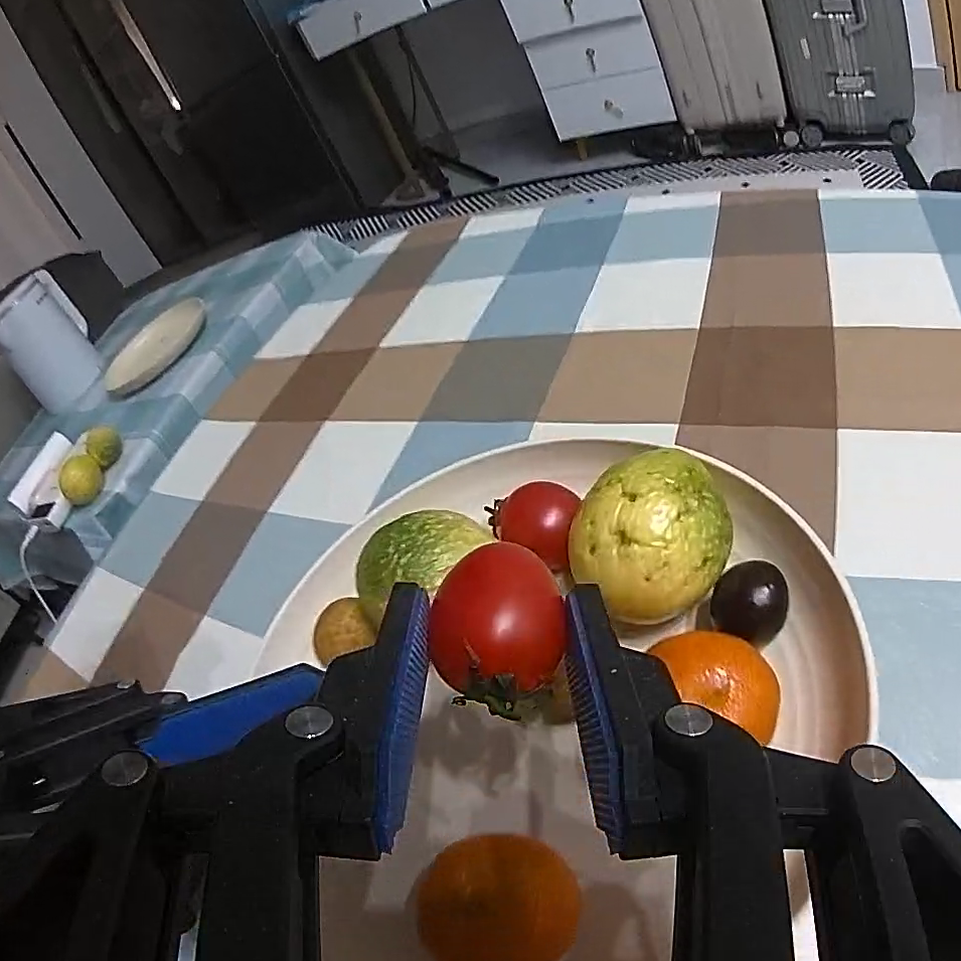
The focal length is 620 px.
* **the red tomato @ <495, 610> width (real):** 0.028 meters
* **closer: the plate @ <165, 337> or the red tomato @ <495, 610>:** The red tomato
